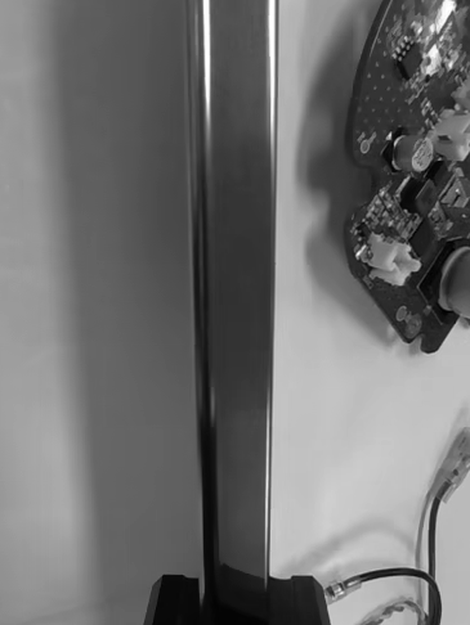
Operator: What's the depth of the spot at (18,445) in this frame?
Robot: 0.118 m
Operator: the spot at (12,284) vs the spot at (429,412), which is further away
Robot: The spot at (429,412)
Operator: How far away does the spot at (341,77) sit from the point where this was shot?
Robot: 0.132 m
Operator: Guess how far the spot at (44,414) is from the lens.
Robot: 0.119 m
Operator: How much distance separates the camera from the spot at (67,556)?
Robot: 0.128 m
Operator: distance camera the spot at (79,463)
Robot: 0.124 m
